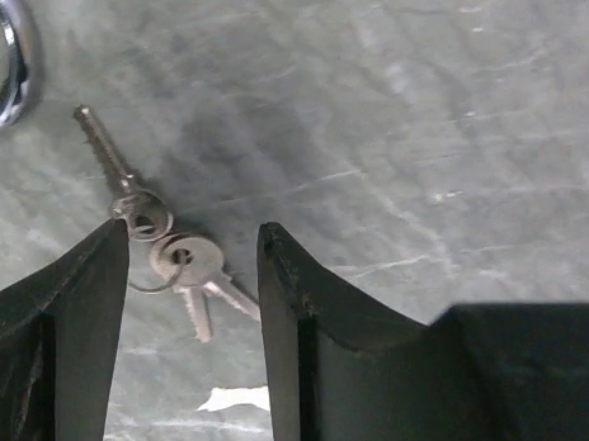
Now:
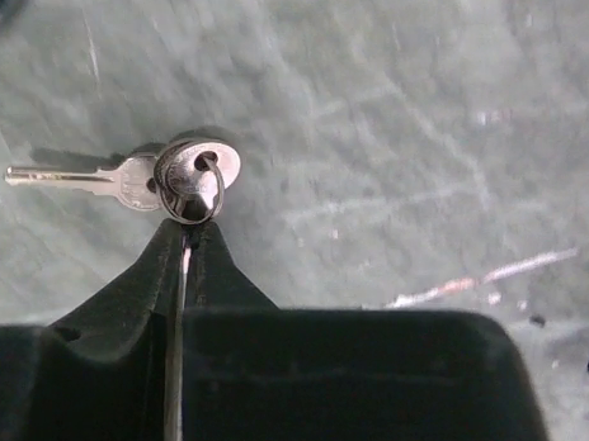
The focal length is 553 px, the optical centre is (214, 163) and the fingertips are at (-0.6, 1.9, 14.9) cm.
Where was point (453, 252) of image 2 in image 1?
[425, 314]
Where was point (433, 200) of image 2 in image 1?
[401, 268]
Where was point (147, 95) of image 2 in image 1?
[142, 176]
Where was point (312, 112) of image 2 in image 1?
[285, 191]
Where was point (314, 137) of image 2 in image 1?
[288, 212]
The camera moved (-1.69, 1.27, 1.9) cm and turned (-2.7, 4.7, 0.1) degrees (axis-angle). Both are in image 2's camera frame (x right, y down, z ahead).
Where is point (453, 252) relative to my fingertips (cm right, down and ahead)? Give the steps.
In image 1: (425, 314)
Lens distortion: small
Corrected for the turn = (425, 314) rotated by (2.7, -4.7, -0.1) degrees = (373, 282)
Parallax in x = 373 − 453 = -80 px
Pixels from centre = 373 − 214 = 159 px
Depth = (focal length × move right − pixels from centre × move ahead) / parallax = (553 × (-1.69) − 159 × 1.9) / (-80) = (-934.57 − 302.1) / (-80) = -1236.67 / (-80) = 15.5 cm
Right of the camera = (x − centre x) × depth / focal length = (453 − 214) × 15.5 / 553 = 6.7 cm
Down from the camera = (y − centre y) × depth / focal length = (252 − 163) × 15.5 / 553 = 2.5 cm
From the fingertips = (right, down, depth) − fingertips = (6.7, 2.5, 15.5) − (-0.6, 1.9, 14.9) = (7.3, 0.6, 0.6) cm
Between the fingers? no
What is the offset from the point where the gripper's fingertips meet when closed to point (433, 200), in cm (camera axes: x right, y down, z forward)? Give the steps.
In image 1: (401, 268)
Lens distortion: small
Corrected for the turn = (401, 268) rotated by (2.7, -4.7, -0.1) degrees = (351, 239)
Parallax in x = 351 − 433 = -82 px
Pixels from centre = 351 − 214 = 137 px
Depth = (focal length × move right − pixels from centre × move ahead) / parallax = (553 × (-1.69) − 137 × 1.9) / (-82) = (-934.57 − 260.3) / (-82) = -1194.87 / (-82) = 14.6 cm
Right of the camera = (x − centre x) × depth / focal length = (433 − 214) × 14.6 / 553 = 5.8 cm
Down from the camera = (y − centre y) × depth / focal length = (200 − 163) × 14.6 / 553 = 1.0 cm
From the fingertips = (right, down, depth) − fingertips = (5.8, 1.0, 14.6) − (-0.6, 1.9, 14.9) = (6.4, -0.9, -0.3) cm
Between the fingers? no
